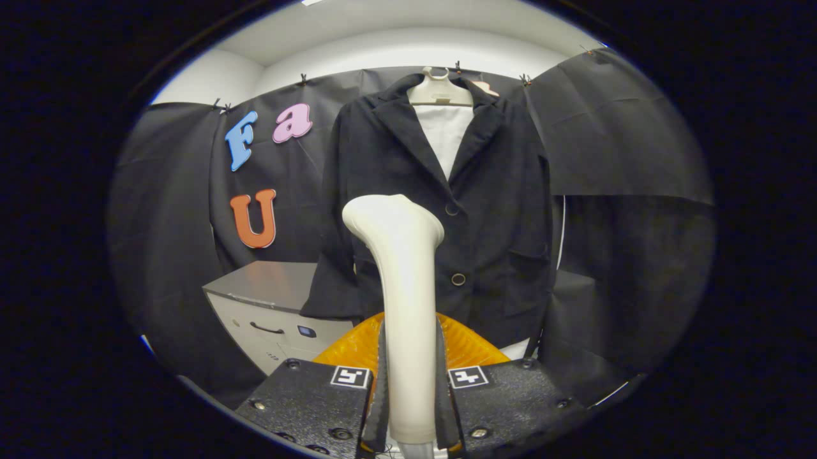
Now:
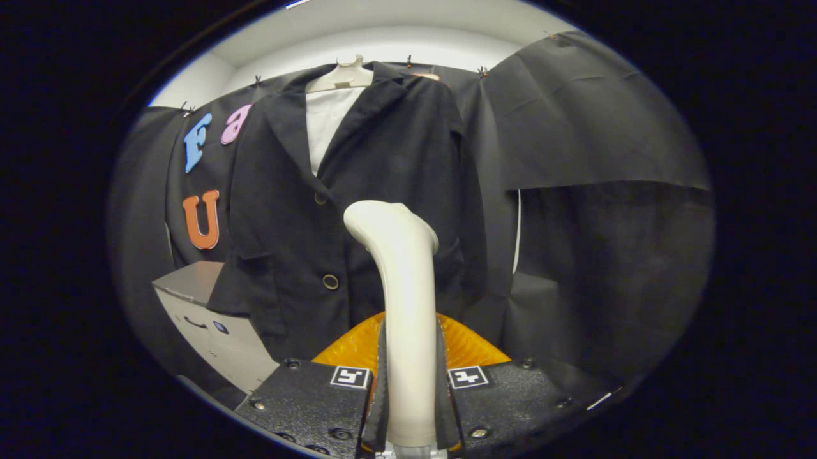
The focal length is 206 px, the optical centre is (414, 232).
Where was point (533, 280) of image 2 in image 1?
[574, 277]
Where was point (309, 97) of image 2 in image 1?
[418, 110]
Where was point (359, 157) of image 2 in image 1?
[481, 176]
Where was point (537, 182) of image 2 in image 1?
[582, 190]
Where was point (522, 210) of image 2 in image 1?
[566, 213]
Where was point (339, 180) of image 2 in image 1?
[465, 195]
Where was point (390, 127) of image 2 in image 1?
[499, 150]
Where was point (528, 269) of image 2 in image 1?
[570, 267]
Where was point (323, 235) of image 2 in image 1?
[459, 240]
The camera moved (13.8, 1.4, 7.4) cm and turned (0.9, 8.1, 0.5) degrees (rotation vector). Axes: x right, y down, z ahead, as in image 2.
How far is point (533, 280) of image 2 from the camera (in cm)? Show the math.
Match in image 1: (574, 277)
Lens distortion: too large to triangulate
Depth by eye ≈ 70.0 cm
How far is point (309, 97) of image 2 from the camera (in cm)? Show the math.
Match in image 1: (418, 110)
Lens distortion: too large to triangulate
Depth by eye ≈ 24.3 cm
